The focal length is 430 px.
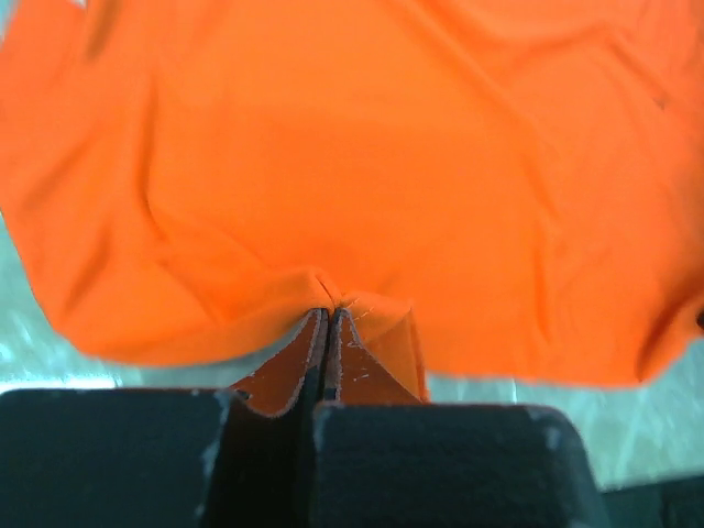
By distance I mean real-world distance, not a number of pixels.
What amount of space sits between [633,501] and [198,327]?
0.389m

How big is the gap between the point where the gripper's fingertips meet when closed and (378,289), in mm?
144

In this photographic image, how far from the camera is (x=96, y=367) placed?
23.3 centimetres

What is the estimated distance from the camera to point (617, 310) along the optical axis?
369 millimetres

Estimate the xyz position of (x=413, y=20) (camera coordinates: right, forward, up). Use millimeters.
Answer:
(45, 310, 179)

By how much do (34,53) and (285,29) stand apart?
0.142 m

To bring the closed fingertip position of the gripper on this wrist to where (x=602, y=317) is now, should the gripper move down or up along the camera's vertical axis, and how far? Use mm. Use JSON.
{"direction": "down", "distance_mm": 25}

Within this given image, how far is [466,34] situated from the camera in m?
0.323

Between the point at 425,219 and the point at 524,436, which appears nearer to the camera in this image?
the point at 524,436

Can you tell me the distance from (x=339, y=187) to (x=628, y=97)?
295mm

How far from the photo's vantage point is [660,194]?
39.4 cm

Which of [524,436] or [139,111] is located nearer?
[524,436]

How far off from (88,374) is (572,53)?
1.411 feet

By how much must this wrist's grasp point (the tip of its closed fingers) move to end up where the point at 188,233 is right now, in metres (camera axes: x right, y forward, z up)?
(-0.089, 0.102, 0.037)

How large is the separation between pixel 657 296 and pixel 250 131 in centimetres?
37.8

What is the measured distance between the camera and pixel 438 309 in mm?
305

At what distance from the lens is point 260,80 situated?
270 millimetres

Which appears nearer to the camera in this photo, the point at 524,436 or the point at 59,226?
the point at 524,436

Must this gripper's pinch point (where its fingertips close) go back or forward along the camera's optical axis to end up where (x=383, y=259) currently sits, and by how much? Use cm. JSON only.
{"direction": "forward", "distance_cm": 14.3}

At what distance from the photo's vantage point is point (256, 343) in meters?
0.240

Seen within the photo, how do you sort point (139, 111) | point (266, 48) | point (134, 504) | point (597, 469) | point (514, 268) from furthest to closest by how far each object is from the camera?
point (597, 469) > point (514, 268) > point (266, 48) > point (139, 111) > point (134, 504)

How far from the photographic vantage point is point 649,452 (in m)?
0.377

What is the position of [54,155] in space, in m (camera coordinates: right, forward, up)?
(-0.160, 0.230, 0.060)

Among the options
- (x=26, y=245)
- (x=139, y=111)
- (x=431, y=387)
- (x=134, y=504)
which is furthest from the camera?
(x=431, y=387)

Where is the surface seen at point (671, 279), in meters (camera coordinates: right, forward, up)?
(0.297, 0.394, -0.012)

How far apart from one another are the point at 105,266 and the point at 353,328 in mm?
177

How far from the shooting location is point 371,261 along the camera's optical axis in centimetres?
29.0
